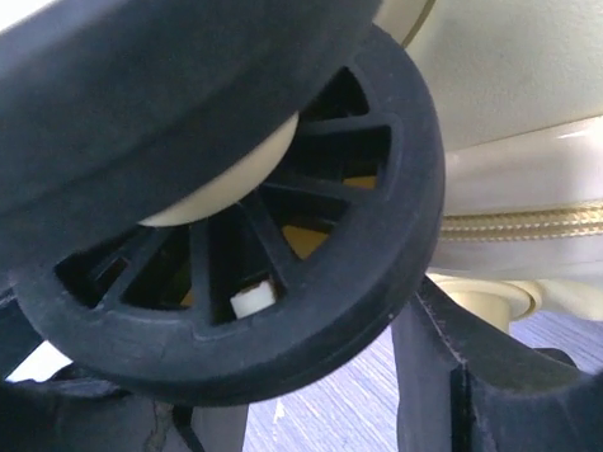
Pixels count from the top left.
Checking alignment with the twin caster wheel at pixel column 66, row 111: does the arm go left or right? Answer in a sentence. -> I'd say left.
Should the hand be moved left or right to match up with the zipper? Tell me briefly. -> Hmm, right.
